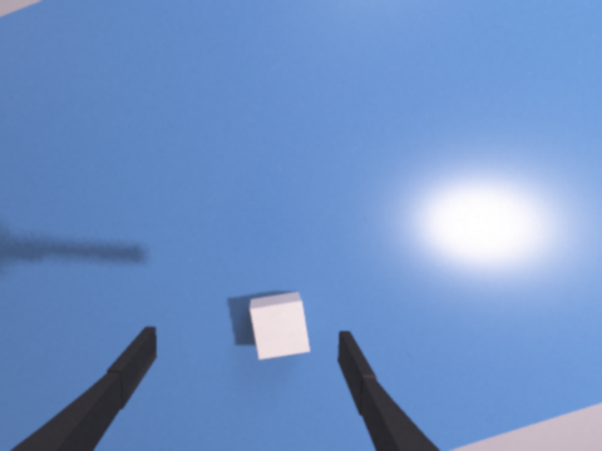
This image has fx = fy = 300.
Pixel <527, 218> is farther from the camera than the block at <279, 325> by 60 millimetres.
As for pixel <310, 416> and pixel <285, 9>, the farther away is pixel <310, 416>.
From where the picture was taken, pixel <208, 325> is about 347 millimetres away.
